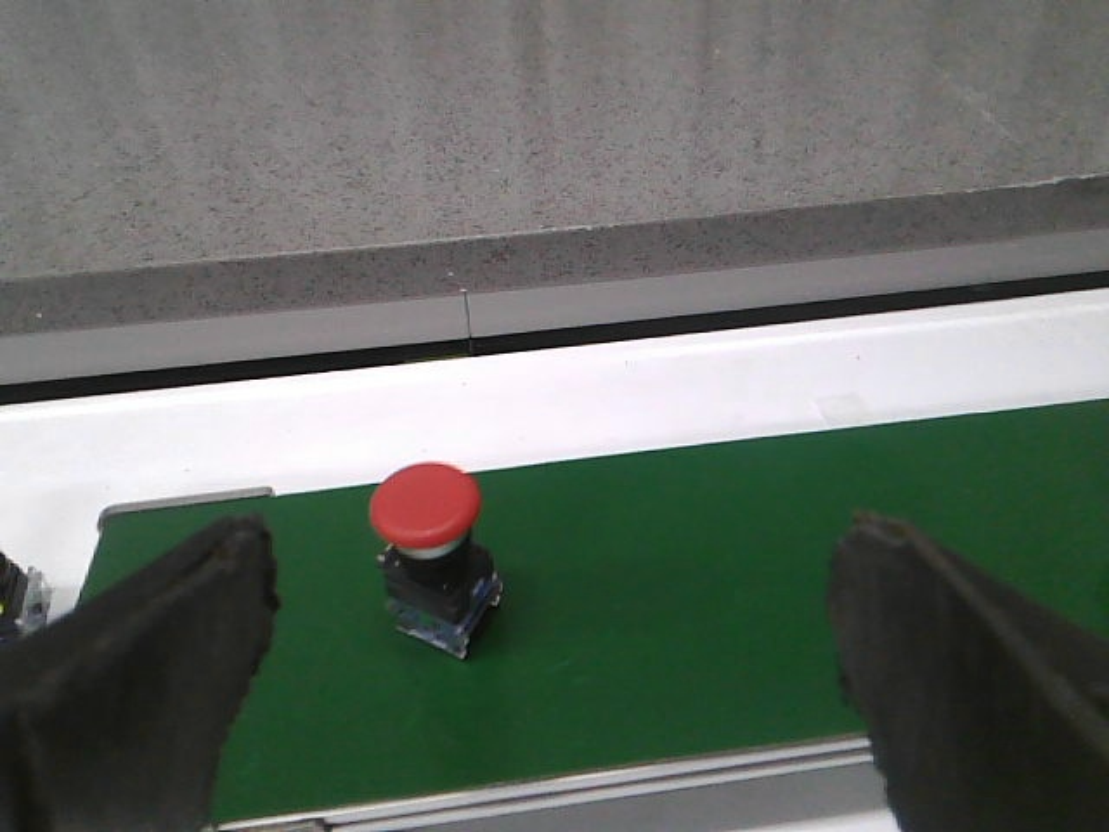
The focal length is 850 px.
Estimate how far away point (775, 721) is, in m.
0.31
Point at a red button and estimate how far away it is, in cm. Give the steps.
Pixel: (425, 507)
Endpoints: (369, 506), (479, 506)
Apparent size = 479 − 369 = 110 px
Actual size ≈ 3.6 cm
Depth = focal length × actual size ÷ apparent size = 850 × 3.6 ÷ 110 = 27.8 cm
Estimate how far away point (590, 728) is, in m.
0.31
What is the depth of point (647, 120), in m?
0.61
